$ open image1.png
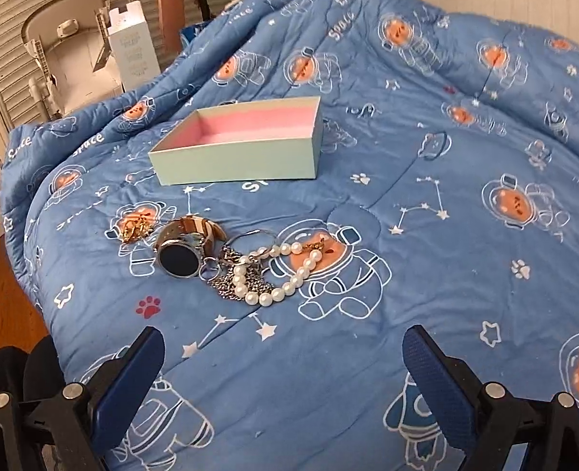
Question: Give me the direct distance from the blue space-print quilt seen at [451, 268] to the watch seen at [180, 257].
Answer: 0.218 metres.

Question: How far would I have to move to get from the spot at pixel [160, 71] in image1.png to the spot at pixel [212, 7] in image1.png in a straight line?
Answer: 1.247 metres.

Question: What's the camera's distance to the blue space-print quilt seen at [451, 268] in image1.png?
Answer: 0.211 metres.

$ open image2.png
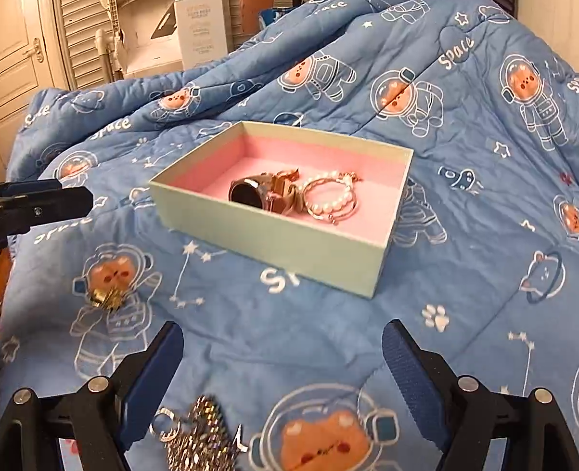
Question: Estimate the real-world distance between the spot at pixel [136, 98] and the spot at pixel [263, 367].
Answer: 0.449 metres.

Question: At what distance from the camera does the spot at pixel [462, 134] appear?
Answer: 0.330 metres.

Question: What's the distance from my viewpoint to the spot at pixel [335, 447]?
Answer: 0.128 metres.

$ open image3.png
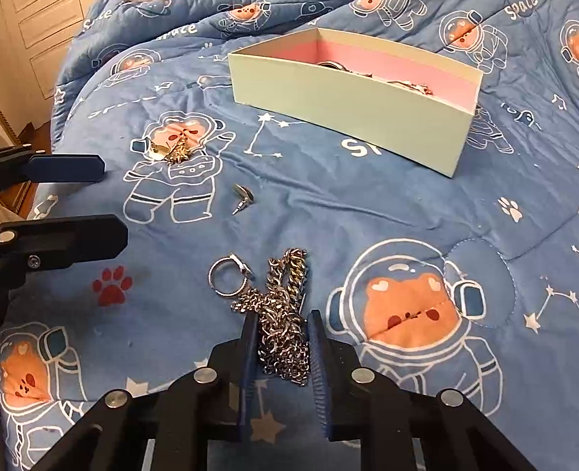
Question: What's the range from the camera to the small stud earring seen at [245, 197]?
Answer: 0.164 metres.

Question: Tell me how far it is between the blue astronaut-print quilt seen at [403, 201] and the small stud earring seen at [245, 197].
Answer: 0.091 metres.

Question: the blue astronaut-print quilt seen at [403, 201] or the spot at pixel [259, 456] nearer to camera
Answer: The spot at pixel [259, 456].

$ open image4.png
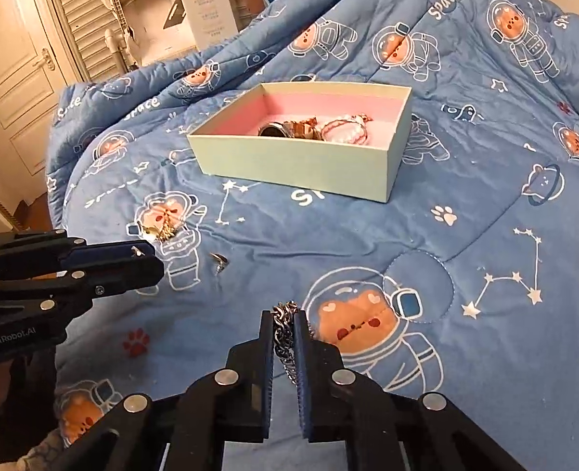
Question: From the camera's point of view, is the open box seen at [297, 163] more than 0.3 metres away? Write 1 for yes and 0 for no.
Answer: 0

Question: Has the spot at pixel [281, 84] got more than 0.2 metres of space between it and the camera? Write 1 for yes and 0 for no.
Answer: 1

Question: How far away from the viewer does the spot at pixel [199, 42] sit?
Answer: 0.629 metres.

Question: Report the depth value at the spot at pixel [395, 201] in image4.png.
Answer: 0.230 metres.

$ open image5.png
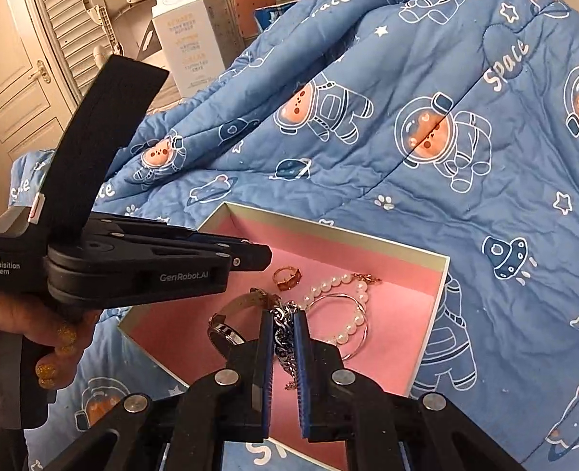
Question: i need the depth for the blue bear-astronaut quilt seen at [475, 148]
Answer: 0.237 metres.

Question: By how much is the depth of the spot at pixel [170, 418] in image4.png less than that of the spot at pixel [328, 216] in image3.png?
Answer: 0.092 metres.

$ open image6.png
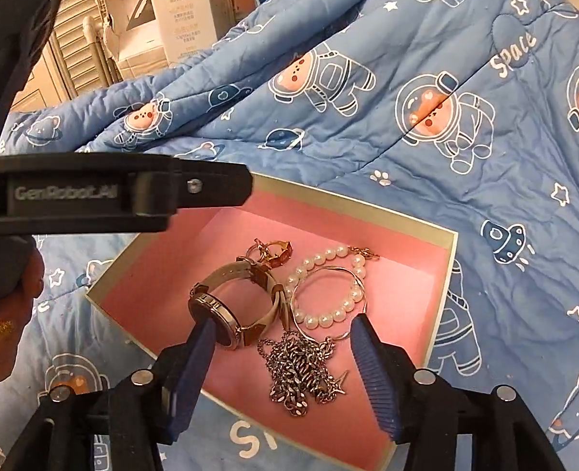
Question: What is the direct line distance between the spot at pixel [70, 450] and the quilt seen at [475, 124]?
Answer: 0.332 metres.

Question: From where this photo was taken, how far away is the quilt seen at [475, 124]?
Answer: 0.226 metres.

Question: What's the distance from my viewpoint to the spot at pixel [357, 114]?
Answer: 0.277 metres.

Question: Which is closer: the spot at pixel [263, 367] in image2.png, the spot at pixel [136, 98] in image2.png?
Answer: The spot at pixel [263, 367] in image2.png.

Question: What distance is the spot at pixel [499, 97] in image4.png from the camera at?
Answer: 0.302 metres.

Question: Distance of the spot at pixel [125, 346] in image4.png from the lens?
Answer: 0.167 metres.

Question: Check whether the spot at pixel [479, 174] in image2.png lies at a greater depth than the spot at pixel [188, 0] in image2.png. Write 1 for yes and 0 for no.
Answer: 0

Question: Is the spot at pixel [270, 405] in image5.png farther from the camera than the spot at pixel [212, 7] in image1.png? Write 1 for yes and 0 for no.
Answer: 0

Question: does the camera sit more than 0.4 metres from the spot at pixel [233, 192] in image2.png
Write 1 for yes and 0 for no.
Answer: 0

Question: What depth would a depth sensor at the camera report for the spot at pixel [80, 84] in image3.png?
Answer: 0.354 metres.

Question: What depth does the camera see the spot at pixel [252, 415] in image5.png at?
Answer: 0.068 metres.

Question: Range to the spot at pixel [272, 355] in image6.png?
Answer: 0.176 metres.

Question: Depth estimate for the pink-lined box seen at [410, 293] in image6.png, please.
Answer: 0.196 metres.

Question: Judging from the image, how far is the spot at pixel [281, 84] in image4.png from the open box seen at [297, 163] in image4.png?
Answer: 0.173 metres.

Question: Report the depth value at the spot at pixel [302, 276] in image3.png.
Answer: 0.133 metres.

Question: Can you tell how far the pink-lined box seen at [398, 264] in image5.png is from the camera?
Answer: 0.210 metres.

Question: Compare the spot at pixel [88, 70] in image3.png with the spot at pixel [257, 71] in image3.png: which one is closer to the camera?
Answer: The spot at pixel [257, 71] in image3.png.

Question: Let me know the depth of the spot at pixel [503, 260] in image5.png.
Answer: 0.217 metres.

